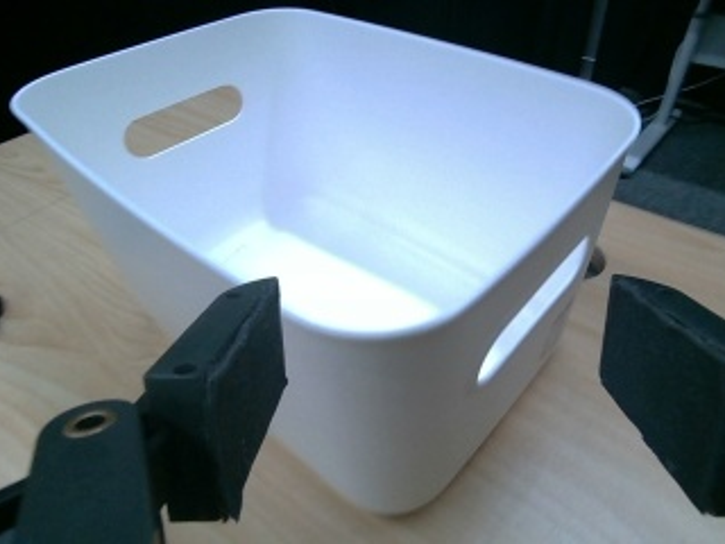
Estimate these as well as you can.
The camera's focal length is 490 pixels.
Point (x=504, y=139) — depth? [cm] 26.0 centimetres.
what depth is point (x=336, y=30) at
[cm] 31.0 centimetres.
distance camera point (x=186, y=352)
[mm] 71 millimetres.
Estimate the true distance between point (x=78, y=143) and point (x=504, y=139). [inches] 9.1 inches.
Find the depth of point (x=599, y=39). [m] 1.758 metres.
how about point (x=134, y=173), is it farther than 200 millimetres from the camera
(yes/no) Yes.
